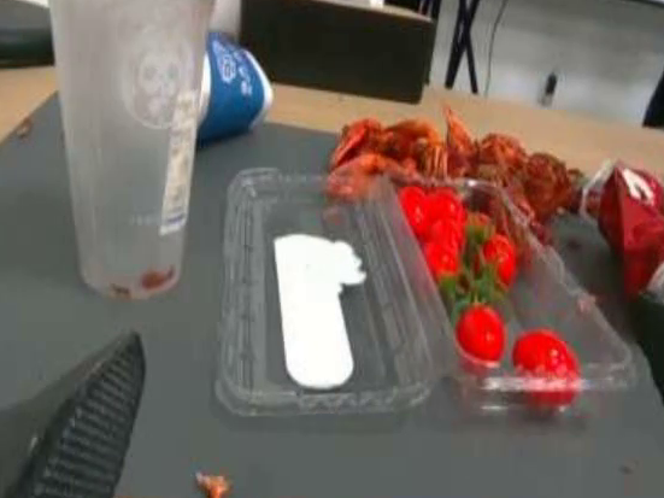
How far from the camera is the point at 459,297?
13.94 inches

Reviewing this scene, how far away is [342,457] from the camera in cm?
25.6

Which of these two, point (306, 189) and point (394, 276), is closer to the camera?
point (394, 276)

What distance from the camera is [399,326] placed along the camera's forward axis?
0.31 meters

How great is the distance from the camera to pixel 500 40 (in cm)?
273.8

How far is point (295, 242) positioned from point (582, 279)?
8.46 inches

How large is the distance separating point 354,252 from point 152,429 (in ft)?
0.56

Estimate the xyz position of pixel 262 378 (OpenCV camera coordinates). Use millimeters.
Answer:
(-34, 47, 282)

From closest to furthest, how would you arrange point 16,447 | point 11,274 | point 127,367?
1. point 16,447
2. point 127,367
3. point 11,274

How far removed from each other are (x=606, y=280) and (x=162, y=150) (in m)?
0.33

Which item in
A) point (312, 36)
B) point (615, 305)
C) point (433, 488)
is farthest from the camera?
point (312, 36)

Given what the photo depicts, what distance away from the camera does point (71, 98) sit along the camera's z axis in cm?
28.6

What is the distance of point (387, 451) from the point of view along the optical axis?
10.34 inches

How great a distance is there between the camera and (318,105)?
0.65 metres

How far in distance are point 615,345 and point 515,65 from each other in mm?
2673

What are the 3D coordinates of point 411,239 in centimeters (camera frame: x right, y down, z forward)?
(4.8, -0.4, 35.4)

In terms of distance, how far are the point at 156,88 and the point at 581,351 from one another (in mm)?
250

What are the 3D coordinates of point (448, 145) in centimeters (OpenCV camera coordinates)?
(9.9, -6.5, 49.7)

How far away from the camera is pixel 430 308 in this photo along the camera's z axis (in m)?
0.30

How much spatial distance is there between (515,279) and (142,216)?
0.24 metres

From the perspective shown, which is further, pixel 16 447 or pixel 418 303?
pixel 418 303

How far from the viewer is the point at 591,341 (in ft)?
1.05

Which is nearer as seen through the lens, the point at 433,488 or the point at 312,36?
the point at 433,488
